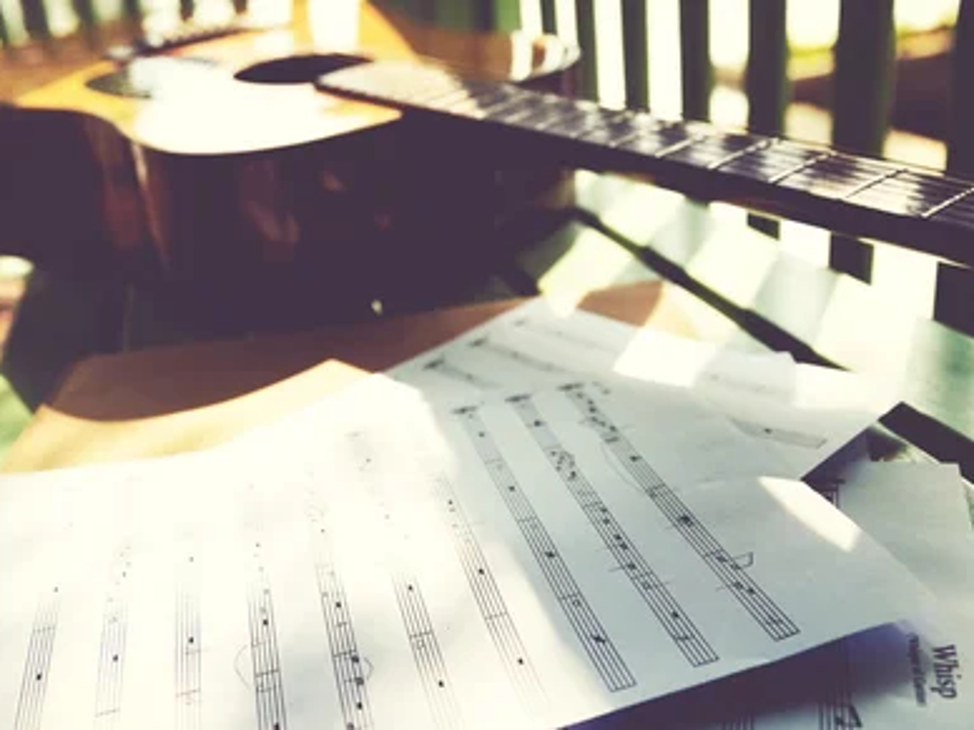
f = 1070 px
I need to know: is the spot at pixel (671, 628) nearer the camera than the guitar sound hole at (297, 68) is?
1: No
2: Yes

2

I need to know: is the sheet music at (656, 359) nearer the camera than the spot at pixel (744, 500) is?
1: Yes
2: No

2

the depth at the spot at pixel (553, 590)?
1: 58.9 cm
2: 148.2 cm
3: 93.4 cm
4: 37.1 cm

4

What's the camera depth reading for the spot at pixel (721, 595)?
1: 23.5 cm
2: 10.1 cm
3: 15.4 cm
4: 35.8 cm

4

how far apart the sheet music at (656, 359) and the guitar sound hole at (297, 68)
1: 43.4 cm
2: 29.3 cm

1

